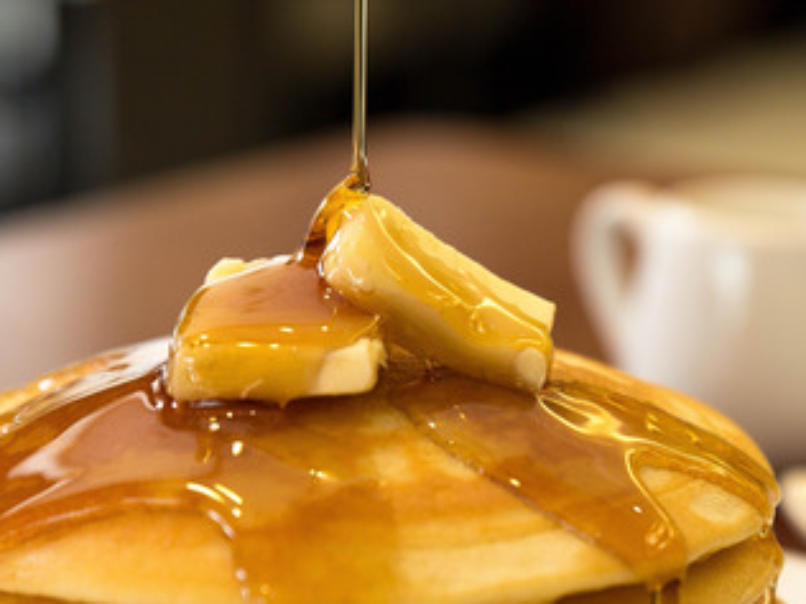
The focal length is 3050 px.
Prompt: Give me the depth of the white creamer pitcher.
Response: approximately 67.3 cm

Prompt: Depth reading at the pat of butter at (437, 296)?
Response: approximately 43.3 cm

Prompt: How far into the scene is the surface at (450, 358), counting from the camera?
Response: approximately 43.6 cm

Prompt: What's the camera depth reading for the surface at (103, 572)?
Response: approximately 40.2 cm

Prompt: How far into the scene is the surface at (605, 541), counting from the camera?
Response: approximately 41.2 cm

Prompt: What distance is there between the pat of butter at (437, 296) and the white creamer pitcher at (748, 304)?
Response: approximately 24.7 cm

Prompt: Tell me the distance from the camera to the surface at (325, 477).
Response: approximately 41.3 cm

